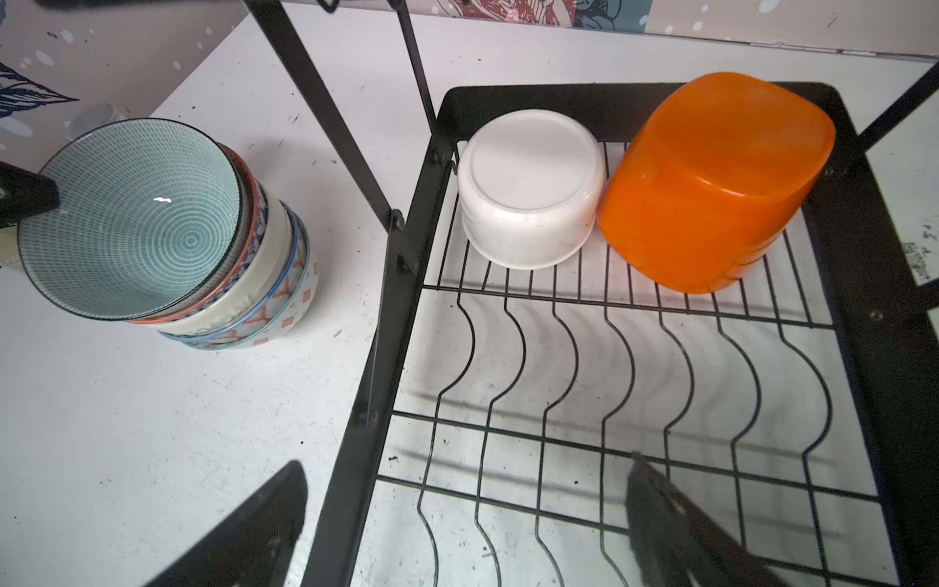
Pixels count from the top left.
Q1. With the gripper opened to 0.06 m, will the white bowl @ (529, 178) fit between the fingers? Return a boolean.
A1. False

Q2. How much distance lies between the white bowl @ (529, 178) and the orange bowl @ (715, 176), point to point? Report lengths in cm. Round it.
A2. 10 cm

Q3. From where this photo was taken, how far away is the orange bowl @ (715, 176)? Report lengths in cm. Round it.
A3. 17 cm

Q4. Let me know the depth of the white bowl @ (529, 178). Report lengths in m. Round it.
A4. 0.22 m

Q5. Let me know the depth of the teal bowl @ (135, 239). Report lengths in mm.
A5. 216 mm

